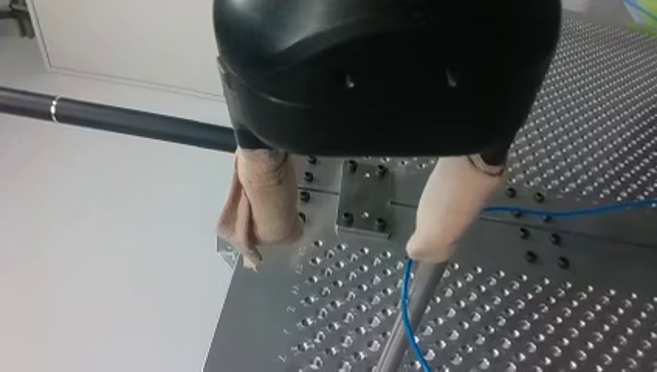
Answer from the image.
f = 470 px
(1) Give the depth of the spot at (x=530, y=340) relative to the camera.
1: 36.4 centimeters
2: 20.5 centimeters
Solution: 1
(2) Quick one: depth of the spot at (x=442, y=334)?
1: 35.6 centimeters
2: 16.8 centimeters
3: 7.9 centimeters
Solution: 1
(3) Please give distance of the spot at (x=95, y=149) from the spot at (x=442, y=334).
1: 145.0 centimeters
2: 203.1 centimeters
Solution: 1
(4) Depth of the spot at (x=95, y=149) from the viewer?
1: 69.2 centimeters
2: 150.7 centimeters
Solution: 2
